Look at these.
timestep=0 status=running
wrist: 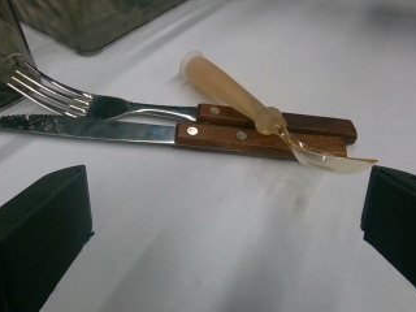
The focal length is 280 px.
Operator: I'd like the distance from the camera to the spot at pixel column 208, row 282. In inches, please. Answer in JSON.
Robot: {"estimate_in": 4.7}
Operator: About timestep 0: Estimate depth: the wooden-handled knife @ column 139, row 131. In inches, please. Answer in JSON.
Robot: {"estimate_in": 6.3}
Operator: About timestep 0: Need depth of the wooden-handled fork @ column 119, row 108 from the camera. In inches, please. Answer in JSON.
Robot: {"estimate_in": 6.7}
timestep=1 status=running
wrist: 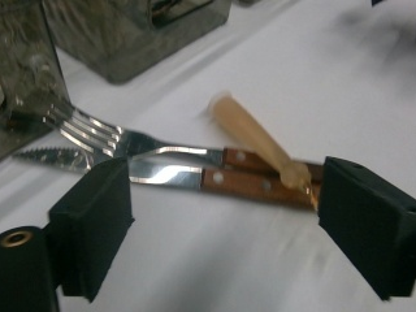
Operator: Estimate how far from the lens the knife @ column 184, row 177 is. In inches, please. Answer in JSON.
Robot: {"estimate_in": 6.5}
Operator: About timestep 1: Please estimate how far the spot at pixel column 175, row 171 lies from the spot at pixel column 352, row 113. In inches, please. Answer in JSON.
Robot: {"estimate_in": 6.0}
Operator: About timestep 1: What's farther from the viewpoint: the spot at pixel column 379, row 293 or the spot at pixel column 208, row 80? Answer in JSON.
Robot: {"estimate": "spot at pixel column 208, row 80"}
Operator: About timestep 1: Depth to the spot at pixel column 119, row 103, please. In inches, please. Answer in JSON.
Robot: {"estimate_in": 7.8}
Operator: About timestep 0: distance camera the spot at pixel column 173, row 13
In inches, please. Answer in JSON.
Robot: {"estimate_in": 10.0}
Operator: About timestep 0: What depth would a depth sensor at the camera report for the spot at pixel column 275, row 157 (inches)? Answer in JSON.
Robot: {"estimate_in": 6.5}
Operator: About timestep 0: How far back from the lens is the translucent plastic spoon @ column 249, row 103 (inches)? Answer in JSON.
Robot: {"estimate_in": 6.3}
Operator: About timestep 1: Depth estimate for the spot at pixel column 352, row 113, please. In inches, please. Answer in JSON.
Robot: {"estimate_in": 9.0}
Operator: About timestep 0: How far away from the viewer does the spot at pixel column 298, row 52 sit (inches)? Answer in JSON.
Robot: {"estimate_in": 9.5}
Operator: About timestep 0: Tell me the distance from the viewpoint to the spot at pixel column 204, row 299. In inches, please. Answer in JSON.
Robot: {"estimate_in": 4.5}
